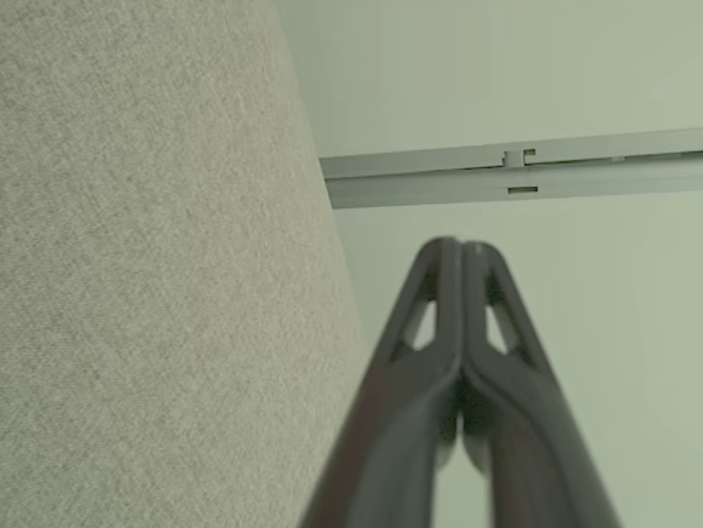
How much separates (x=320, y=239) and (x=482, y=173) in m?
0.448

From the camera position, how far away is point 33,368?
17.9cm

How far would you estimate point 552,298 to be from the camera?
2.793 ft

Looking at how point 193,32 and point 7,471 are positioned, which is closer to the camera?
point 7,471

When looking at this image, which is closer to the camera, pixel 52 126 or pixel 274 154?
pixel 52 126

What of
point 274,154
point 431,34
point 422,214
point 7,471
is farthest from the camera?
point 422,214

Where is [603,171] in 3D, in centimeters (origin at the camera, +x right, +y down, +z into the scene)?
(27.5, -10.1, 73.6)

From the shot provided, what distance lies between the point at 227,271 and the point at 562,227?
600mm

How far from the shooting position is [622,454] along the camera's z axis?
98.4 centimetres

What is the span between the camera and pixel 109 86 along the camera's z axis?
0.664 ft

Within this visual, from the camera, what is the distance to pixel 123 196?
209 millimetres

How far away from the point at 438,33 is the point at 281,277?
1.475 ft

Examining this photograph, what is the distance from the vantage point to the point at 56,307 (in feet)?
0.607

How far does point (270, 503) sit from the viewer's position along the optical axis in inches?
11.73

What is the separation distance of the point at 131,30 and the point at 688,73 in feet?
1.971

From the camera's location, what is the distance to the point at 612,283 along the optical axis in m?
0.818

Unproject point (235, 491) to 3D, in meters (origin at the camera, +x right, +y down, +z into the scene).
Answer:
(-0.043, 0.084, 0.270)

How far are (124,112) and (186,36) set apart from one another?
0.046 metres

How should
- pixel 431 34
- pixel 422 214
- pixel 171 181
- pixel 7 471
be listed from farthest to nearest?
pixel 422 214
pixel 431 34
pixel 171 181
pixel 7 471

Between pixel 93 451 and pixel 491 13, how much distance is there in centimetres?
58.1

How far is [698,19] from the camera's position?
615 millimetres

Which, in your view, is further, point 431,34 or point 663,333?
point 663,333

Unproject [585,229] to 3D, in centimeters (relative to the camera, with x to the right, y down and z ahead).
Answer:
(26.9, -4.1, 78.2)
